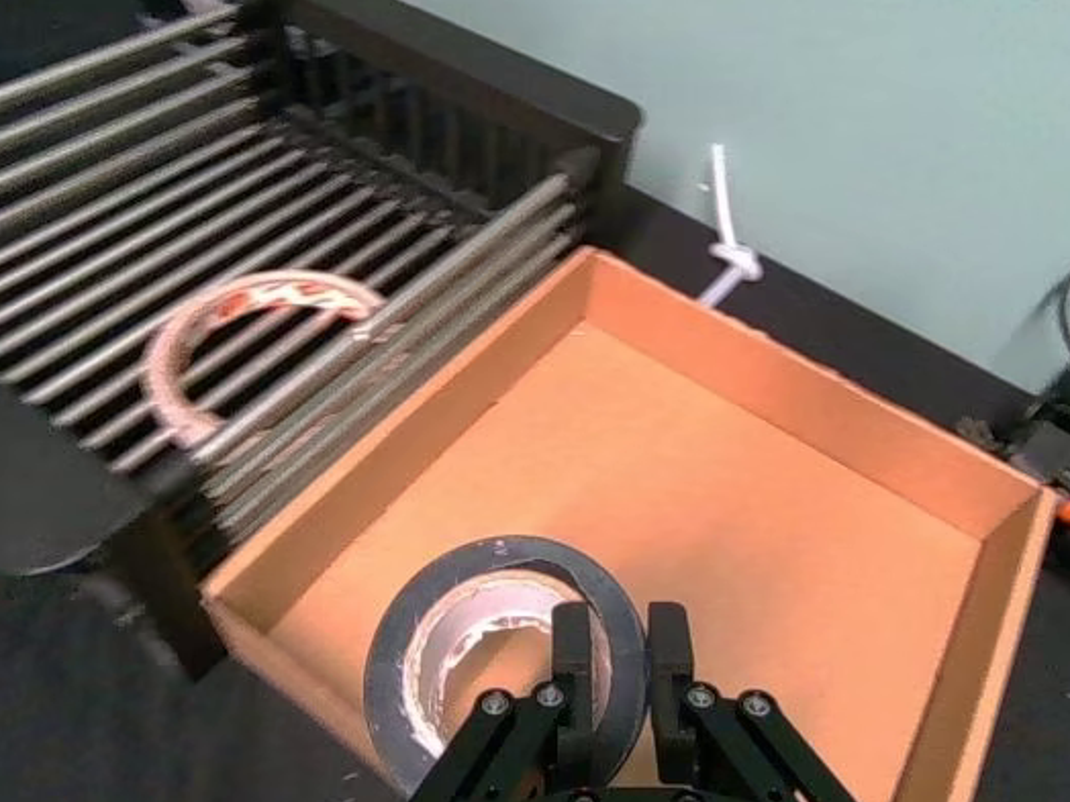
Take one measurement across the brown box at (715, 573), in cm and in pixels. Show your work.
Actual size ~ 21.1 cm
Edge pixels: (335, 464), (1010, 658)
Apparent size = sqrt((1010 - 335)**2 + (658 - 464)**2) = 702 px
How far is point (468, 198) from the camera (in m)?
0.39
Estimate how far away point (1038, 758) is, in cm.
25.4
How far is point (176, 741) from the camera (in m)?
0.23
